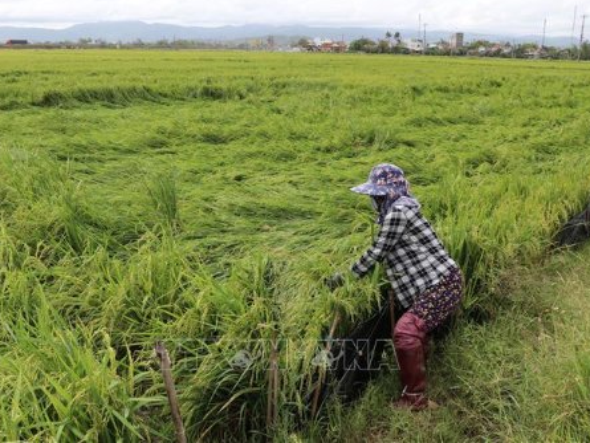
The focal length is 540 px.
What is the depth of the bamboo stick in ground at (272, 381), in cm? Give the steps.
Edge pixels: (274, 339), (271, 432)
Real span ≈ 34.6 cm
Apparent span = √((274 - 271)² + (432 - 339)²) = 93 px
Depth = focal length · real span / apparent span = 540 · 34.6 / 93 = 200.9 cm
